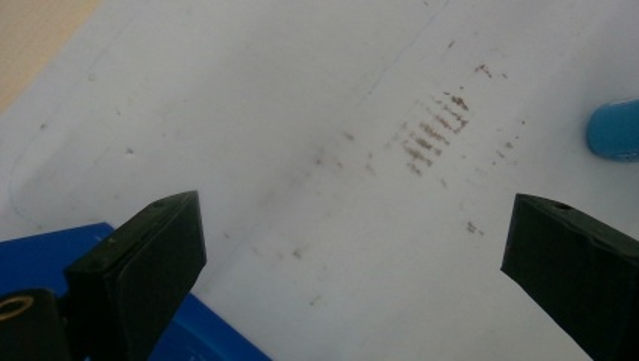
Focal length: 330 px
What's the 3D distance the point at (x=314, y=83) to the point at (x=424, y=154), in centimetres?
Approximately 10.5 centimetres.
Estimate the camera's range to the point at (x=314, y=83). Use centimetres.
That's 26.0 centimetres.
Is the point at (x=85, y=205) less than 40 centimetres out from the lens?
yes
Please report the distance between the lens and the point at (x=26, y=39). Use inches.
The point at (x=26, y=39) sits about 9.9 inches away.
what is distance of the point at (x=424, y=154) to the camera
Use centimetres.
Maybe 26.5 centimetres.
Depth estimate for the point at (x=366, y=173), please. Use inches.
That's 10.4 inches.
